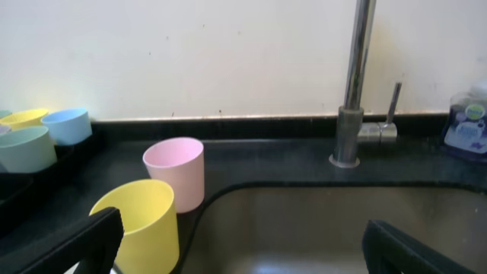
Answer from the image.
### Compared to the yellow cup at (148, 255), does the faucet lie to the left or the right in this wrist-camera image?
right

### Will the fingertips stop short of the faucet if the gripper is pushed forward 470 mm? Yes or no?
no

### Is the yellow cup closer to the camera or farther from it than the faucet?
closer

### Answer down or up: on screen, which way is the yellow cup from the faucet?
down

